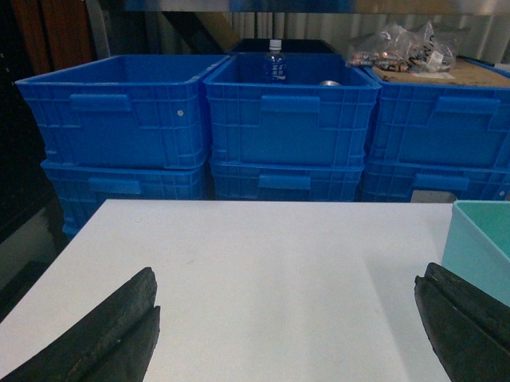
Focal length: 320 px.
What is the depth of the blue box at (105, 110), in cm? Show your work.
Actual size ~ 31.2 cm
Edge pixels: (31, 110), (208, 112)
Size in the image = sqrt((208 - 31)**2 + (112 - 110)**2) = 177 px
Distance from the camera = focal length * actual size / size in the image = 320 * 31.2 / 177 = 56.4 cm
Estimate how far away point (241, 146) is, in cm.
63.1
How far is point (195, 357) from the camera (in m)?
0.343
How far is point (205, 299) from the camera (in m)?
0.414
